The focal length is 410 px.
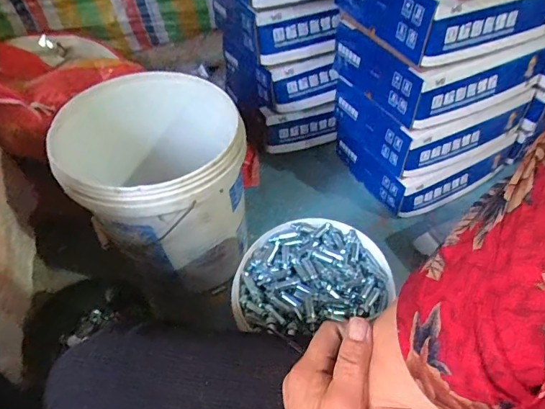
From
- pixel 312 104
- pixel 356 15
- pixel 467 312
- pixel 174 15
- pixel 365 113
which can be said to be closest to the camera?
pixel 467 312

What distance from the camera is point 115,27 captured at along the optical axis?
1.15 meters

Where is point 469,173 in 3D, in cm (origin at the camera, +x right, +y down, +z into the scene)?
(49.5, -7.9, 97.0)

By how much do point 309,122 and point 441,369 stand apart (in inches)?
38.66

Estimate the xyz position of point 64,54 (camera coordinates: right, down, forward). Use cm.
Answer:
(-50.9, -36.9, 112.8)

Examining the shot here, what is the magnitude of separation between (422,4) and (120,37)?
831 millimetres

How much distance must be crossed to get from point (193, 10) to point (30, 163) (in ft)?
2.01

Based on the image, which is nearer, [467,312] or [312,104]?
[467,312]

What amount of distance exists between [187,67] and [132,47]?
0.17 m

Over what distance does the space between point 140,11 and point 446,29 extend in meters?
0.83

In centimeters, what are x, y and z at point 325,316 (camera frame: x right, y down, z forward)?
(8.3, 17.6, 62.0)

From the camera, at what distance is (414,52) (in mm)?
723

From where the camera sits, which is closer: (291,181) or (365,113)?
(365,113)

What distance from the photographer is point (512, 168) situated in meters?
1.05

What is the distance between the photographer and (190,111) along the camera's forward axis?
84.5cm

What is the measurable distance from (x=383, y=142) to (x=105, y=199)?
1.933ft

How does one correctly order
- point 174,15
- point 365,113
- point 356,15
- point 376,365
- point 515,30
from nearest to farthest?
point 376,365, point 515,30, point 356,15, point 365,113, point 174,15

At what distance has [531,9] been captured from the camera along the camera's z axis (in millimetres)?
686

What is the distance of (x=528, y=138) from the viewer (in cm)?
98.4

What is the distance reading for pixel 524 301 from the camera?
0.17m

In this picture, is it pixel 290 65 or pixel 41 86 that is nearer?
pixel 41 86

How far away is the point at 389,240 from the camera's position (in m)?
1.02

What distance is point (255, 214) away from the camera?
1.08 metres
